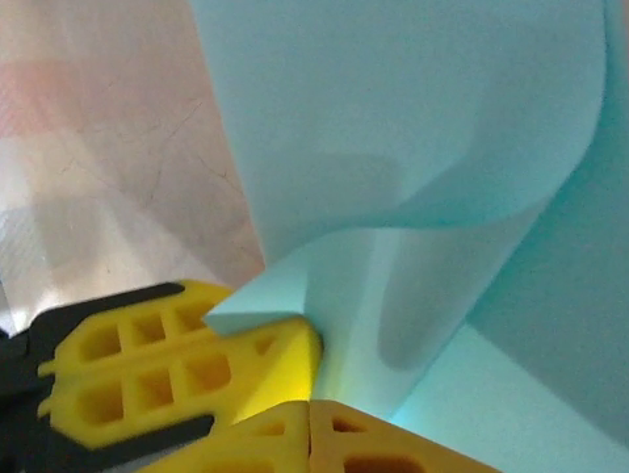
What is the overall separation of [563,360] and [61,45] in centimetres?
23.4

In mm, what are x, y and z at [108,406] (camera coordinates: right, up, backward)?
(-47, -38, -115)

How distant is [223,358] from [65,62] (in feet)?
0.58

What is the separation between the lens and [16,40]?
0.904 ft

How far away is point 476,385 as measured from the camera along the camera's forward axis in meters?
0.10

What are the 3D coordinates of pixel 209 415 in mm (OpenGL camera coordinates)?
(-22, -38, -108)

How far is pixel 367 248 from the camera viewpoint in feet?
0.38

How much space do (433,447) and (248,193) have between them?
93 millimetres

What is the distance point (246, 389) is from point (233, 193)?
6.2 centimetres

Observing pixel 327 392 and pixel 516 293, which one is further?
pixel 327 392

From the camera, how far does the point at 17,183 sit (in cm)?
36.3

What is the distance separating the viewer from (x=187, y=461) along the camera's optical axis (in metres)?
0.07

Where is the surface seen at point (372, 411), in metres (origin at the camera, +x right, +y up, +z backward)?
(0.014, -0.043, -0.128)

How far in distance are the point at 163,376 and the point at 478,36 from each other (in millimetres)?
96

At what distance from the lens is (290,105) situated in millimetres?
123

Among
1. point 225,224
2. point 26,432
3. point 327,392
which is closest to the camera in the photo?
point 26,432

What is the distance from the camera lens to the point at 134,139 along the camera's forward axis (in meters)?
0.20

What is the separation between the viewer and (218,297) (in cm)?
13.5

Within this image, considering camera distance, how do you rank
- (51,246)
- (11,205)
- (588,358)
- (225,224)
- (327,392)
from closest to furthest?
(588,358) → (327,392) → (225,224) → (51,246) → (11,205)

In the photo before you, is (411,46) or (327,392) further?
(327,392)

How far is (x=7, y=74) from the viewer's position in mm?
308

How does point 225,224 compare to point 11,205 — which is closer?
point 225,224

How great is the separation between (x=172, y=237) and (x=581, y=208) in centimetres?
14.7
